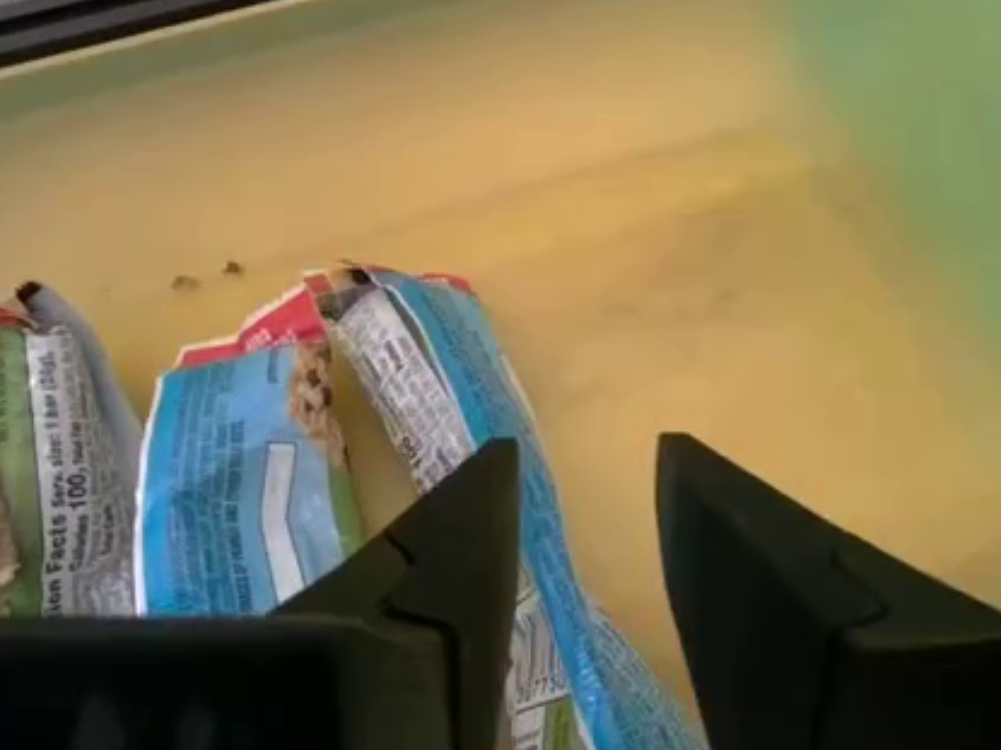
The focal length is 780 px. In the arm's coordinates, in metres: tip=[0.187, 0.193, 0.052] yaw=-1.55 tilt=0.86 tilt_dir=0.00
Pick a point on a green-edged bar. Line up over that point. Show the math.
Green-edged bar: pixel (37, 476)
Where the gripper would land: (577, 531)
Gap right in the picture ≈ -0.103 m
Gap up in the picture ≈ 0.013 m
Picture right, in the arm's axes = (cos(yaw), sin(yaw)) = (cos(-1.55), sin(-1.55)) = (0.021, -1.000)
Picture up, in the arm's axes = (-sin(yaw), cos(yaw)) = (1.000, 0.021)
Move = gap right × picture right + gap up × picture up = -0.103 × (0.021, -1.000) + 0.013 × (1.000, 0.021) = (0.011, 0.103) m
Target = tip + move = (0.187, 0.193) + (0.011, 0.103) = (0.198, 0.296) m
Length of the move = √(0.011² + 0.103²) = 0.104 m
Lined up already (within 0.02 m)? 0.104 ≥ 0.02, so no
